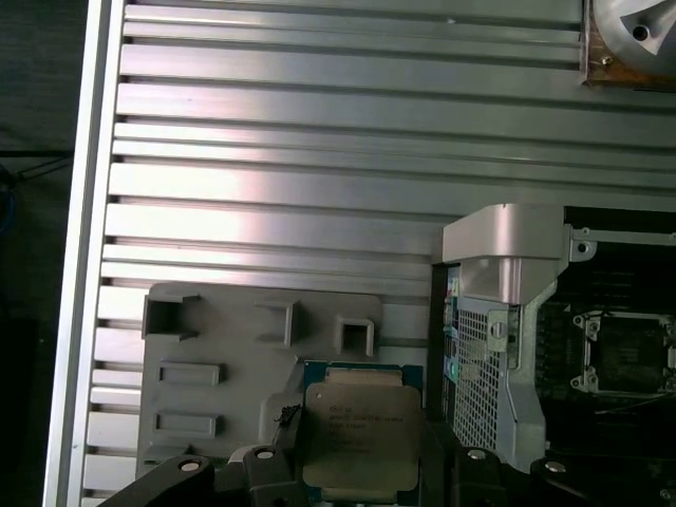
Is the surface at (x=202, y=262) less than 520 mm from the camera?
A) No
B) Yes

B)

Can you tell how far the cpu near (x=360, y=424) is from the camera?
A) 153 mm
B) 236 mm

A)

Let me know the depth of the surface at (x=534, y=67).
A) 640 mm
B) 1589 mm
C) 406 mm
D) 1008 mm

C)

